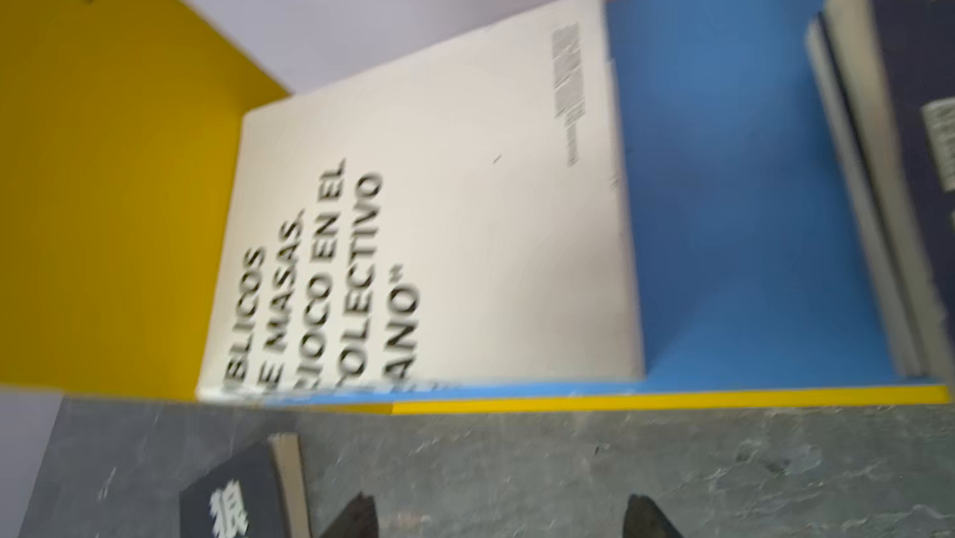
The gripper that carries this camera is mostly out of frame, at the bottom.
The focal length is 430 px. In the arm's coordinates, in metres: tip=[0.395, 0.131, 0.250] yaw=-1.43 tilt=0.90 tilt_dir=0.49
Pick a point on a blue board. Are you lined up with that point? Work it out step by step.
Blue board: at (756, 298)
Where the gripper would land if it went straight down: (631, 469)
Error right in the picture ≈ 0.072 m
Error up in the picture ≈ 0.065 m
Picture right, in the arm's axes = (cos(yaw), sin(yaw)) = (cos(-1.43), sin(-1.43)) = (0.140, -0.990)
Picture up, in the arm's axes = (-sin(yaw), cos(yaw)) = (0.990, 0.140)
Move = error right * picture right + error up * picture up = 0.072 * (0.140, -0.990) + 0.065 * (0.990, 0.140) = (0.074, -0.062) m
Goal = tip + move = (0.395, 0.131) + (0.074, -0.062) = (0.469, 0.069) m
Length of the move = sqrt(0.074^2 + (-0.062)^2) = 0.097 m
Lined up (within 0.02 m)? 0.097 >= 0.02, so no
